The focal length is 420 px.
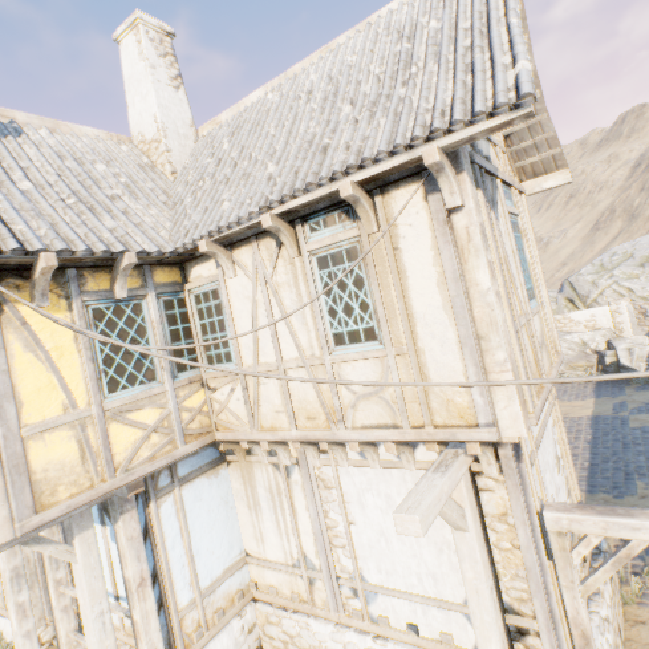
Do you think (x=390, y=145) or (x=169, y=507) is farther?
(x=169, y=507)

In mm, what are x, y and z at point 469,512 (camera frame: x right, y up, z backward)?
(1583, -2046, -4857)

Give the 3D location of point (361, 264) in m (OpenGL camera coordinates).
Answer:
(0.44, 0.72, -4.99)

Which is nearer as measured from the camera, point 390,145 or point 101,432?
point 390,145

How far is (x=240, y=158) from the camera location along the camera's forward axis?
21.7 ft

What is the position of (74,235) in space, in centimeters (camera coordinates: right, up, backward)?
(-308, 111, -511)

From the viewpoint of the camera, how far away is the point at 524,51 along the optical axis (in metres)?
3.82

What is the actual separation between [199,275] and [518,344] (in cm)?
458

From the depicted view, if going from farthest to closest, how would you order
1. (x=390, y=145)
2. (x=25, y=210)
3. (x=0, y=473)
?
(x=25, y=210), (x=0, y=473), (x=390, y=145)

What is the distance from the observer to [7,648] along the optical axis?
9265mm

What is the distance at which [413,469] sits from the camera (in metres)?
5.63

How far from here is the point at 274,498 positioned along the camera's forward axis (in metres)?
7.20

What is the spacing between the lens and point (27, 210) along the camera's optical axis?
5073mm

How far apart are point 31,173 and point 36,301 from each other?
2322 millimetres

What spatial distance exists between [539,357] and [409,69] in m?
4.00

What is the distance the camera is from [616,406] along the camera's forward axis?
15806 millimetres

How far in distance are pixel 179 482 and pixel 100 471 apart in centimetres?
174

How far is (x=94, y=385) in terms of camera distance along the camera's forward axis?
17.7 feet

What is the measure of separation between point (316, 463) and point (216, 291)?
3001mm

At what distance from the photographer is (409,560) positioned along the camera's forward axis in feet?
19.5

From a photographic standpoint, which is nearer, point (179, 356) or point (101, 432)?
point (101, 432)

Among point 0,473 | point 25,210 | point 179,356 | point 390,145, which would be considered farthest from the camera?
point 179,356

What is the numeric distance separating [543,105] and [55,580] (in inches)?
455
